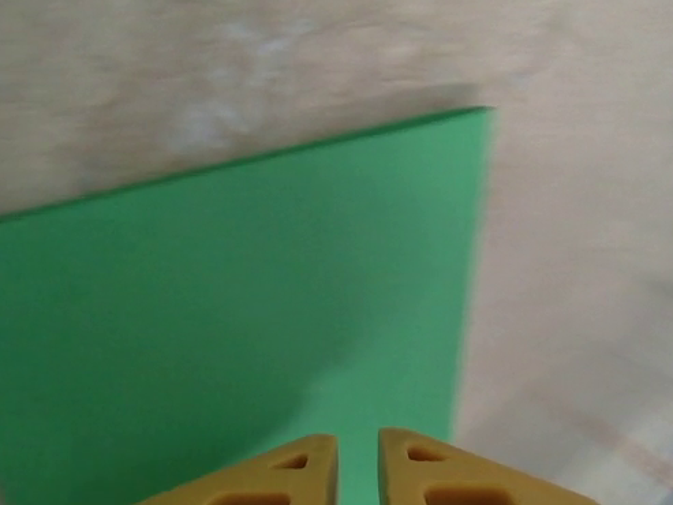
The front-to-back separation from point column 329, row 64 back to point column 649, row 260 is 139 mm.
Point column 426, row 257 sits 116 mm from the camera.
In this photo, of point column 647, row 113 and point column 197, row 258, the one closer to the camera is point column 197, row 258.
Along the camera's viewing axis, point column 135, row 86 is 67 mm out.
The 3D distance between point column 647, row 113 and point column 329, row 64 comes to 132 mm.
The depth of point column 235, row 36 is 73 mm.
